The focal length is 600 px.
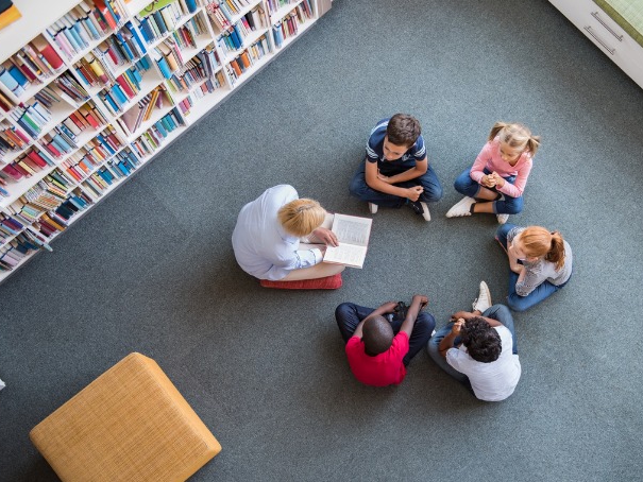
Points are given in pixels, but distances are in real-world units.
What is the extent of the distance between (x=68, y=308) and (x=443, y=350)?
226cm

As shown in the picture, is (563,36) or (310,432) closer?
(310,432)

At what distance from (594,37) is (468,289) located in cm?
199

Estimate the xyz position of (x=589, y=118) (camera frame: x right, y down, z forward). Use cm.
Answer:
(180, -83, 394)

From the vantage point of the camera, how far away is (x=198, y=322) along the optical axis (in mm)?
3653

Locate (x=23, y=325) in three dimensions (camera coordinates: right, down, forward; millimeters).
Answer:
(-1785, 508, 3668)

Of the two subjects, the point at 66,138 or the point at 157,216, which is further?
the point at 157,216

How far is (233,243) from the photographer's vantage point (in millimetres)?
3433

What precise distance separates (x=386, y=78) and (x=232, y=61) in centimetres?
105

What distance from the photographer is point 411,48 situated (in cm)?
414

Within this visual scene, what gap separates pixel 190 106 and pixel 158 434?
2.03m

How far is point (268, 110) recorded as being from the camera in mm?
4040

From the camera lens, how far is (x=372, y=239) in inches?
149

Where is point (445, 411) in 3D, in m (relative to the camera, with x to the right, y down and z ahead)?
(0.73, 0.99, 3.45)

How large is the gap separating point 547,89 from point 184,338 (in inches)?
114

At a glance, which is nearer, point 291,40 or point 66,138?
point 66,138

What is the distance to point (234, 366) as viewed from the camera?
11.7 feet

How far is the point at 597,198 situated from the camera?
3.77m

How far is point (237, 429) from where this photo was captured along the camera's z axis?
3.46m

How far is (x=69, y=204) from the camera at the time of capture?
3.67 meters

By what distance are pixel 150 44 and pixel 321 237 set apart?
4.62ft
